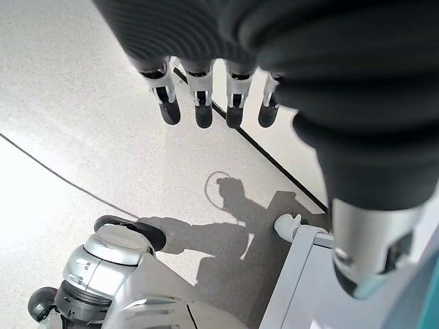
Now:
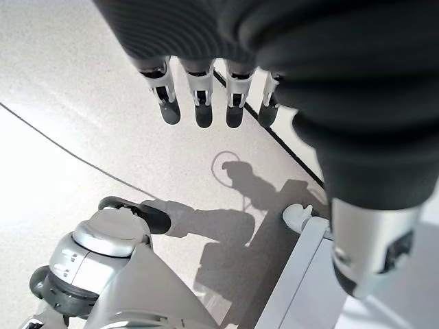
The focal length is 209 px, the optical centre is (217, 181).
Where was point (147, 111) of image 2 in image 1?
[140, 133]
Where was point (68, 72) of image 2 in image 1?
[66, 100]
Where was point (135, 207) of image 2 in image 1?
[131, 224]
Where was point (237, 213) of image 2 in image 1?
[231, 226]
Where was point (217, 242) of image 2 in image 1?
[213, 256]
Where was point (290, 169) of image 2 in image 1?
[278, 181]
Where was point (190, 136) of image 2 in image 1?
[182, 154]
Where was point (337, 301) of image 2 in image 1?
[330, 305]
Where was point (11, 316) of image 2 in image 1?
out of view
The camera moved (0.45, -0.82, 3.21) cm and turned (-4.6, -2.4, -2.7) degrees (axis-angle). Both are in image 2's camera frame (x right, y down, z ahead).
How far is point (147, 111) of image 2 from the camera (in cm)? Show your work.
Same point in image 1: (140, 133)
Lens distortion: small
With the camera's turn undone = (140, 133) rotated by (4.6, 2.4, 2.7) degrees = (151, 112)
Parallax in x = 151 - 147 = 4 px, too small to triangulate
Depth ≈ 63.3 cm
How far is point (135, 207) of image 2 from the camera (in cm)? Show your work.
Same point in image 1: (131, 224)
Lens distortion: small
With the camera's turn undone = (131, 224) rotated by (4.6, 2.4, 2.7) degrees = (141, 202)
Parallax in x = 141 - 135 = 6 px, too small to triangulate
Depth ≈ 56.8 cm
